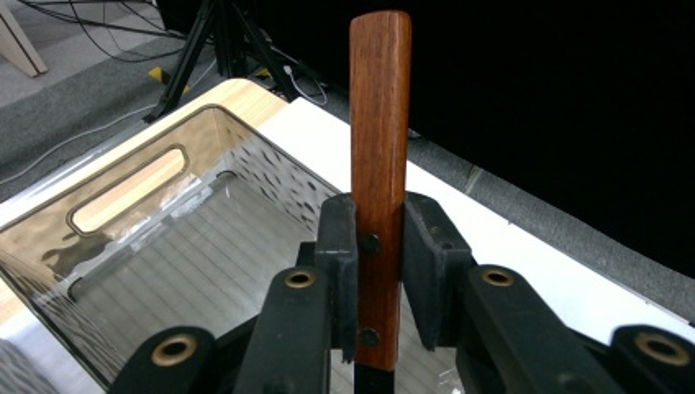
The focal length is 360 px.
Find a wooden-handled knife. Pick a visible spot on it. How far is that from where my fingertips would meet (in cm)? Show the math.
Where the fingertips would meet: at (377, 220), depth ≈ 11.4 cm
Wooden-handled knife: at (379, 187), depth ≈ 8.7 cm
Ahead = object depth − fingertip depth = 8.7 − 11.4 = -2.7 cm
Right of the fingertips ≈ -0.2 cm
Down from the fingertips ≈ -1.0 cm
Straight-line distance = √(ahead² + right² + down²) = √((-2.7)² + (-0.2)² + (-1.0)²) = 2.9 cm
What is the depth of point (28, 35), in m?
1.374
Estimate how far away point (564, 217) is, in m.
1.205
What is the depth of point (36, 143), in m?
1.099
